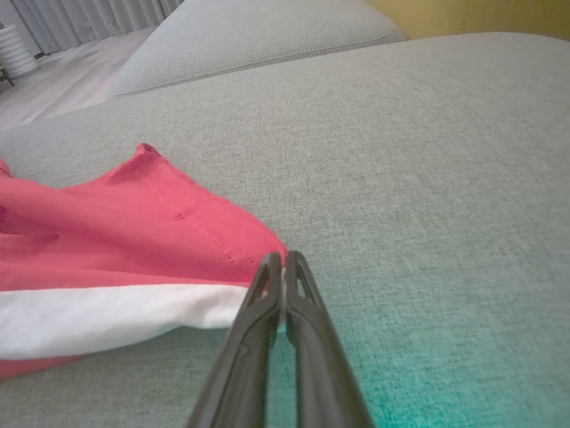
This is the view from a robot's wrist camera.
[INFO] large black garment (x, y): Large black garment not found.
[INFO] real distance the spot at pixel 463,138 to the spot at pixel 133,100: 298 millimeters.
